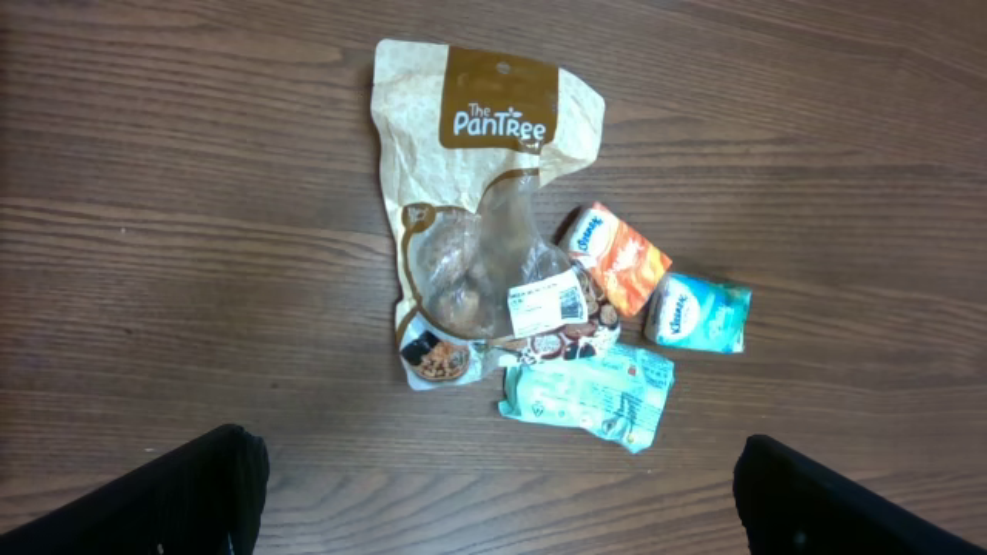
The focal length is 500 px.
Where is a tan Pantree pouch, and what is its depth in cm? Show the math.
Location: (488, 117)
Endpoints: (481, 51), (516, 362)
Apparent span = √((516 − 481)² + (362 − 51)²) = 313 px
Actual span ≈ 19.3 cm
Depth = focal length × actual span / apparent span = 500 × 19.3 / 313 = 30.8 cm
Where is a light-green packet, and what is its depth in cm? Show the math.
Location: (602, 393)
Endpoints: (518, 366), (664, 408)
Apparent span = √((664 − 518)² + (408 − 366)²) = 152 px
Actual span ≈ 10.6 cm
Depth = focal length × actual span / apparent span = 500 × 10.6 / 152 = 34.9 cm
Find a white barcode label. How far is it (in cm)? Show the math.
Location: (546, 302)
Endpoints: (510, 312), (582, 295)
Apparent span = √((582 − 510)² + (312 − 295)²) = 74 px
Actual span ≈ 4.6 cm
Depth = focal length × actual span / apparent span = 500 × 4.6 / 74 = 31.1 cm
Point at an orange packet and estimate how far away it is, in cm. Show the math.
Location: (625, 262)
Endpoints: (572, 226), (651, 291)
Apparent span = √((651 − 572)² + (291 − 226)²) = 102 px
Actual span ≈ 7.5 cm
Depth = focal length × actual span / apparent span = 500 × 7.5 / 102 = 36.8 cm
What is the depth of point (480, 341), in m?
0.322
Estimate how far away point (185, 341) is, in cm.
30.8
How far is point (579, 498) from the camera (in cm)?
37.2
